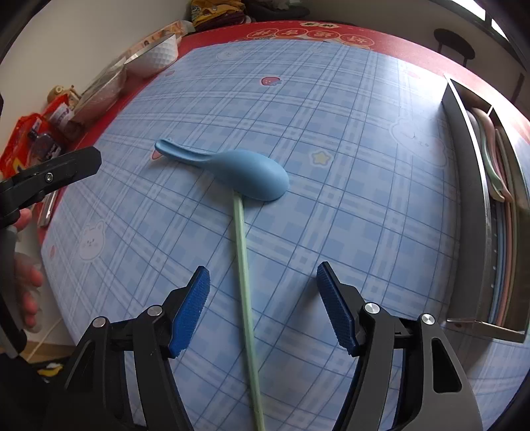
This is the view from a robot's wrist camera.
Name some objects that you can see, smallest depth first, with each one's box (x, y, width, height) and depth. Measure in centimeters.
1. green chopstick: [234, 191, 31, 240]; 12.7 cm
2. blue spoon: [155, 139, 134, 62]; 14.2 cm

